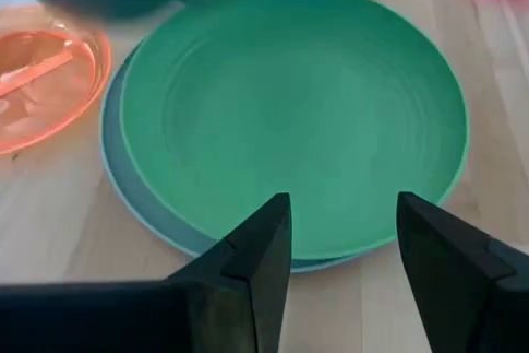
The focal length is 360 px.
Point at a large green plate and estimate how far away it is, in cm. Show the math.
Position in the image: (291, 114)
Edges: (107, 96), (465, 154)
Apparent size = sqrt((465 - 107)^2 + (154 - 96)^2) = 363 px
Real size: about 26.6 cm
Depth = focal length * real size / apparent size = 360 * 26.6 / 363 = 26.4 cm
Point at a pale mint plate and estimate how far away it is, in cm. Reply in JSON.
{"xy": [139, 193], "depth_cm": 22.7}
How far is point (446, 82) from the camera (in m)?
0.28
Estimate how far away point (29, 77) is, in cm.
28.6
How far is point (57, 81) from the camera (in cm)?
28.7
